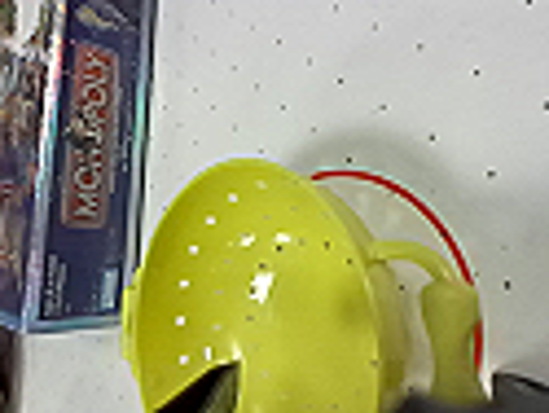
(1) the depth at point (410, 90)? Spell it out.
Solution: one hundred forty-seven millimetres
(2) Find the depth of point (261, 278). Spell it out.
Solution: one hundred seventy-seven millimetres
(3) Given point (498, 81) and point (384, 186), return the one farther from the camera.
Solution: point (384, 186)
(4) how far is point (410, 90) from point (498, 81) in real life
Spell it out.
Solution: thirty-one millimetres
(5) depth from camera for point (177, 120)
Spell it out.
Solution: two hundred sixty-three millimetres
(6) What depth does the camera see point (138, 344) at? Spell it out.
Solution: one hundred seventy-five millimetres
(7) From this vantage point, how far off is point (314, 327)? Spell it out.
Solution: one hundred sixty-five millimetres
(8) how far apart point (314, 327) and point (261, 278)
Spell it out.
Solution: thirty-one millimetres
